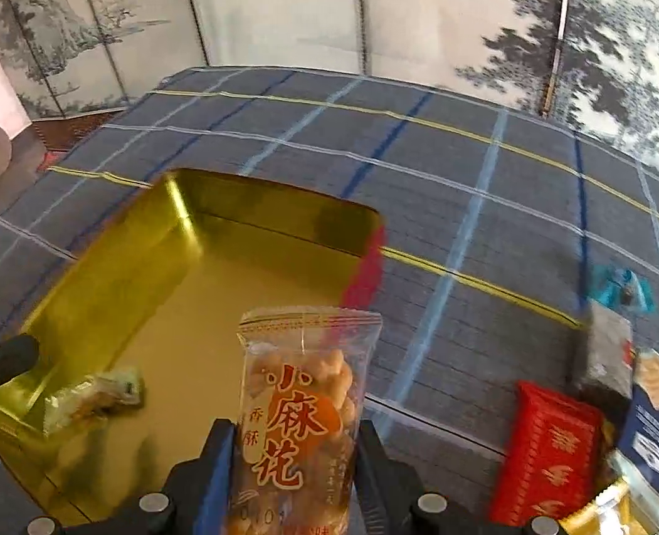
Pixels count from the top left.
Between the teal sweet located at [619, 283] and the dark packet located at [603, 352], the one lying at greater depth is the teal sweet.
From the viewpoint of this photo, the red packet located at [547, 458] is 159 mm away.
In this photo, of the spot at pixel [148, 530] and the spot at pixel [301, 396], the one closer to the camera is the spot at pixel [148, 530].
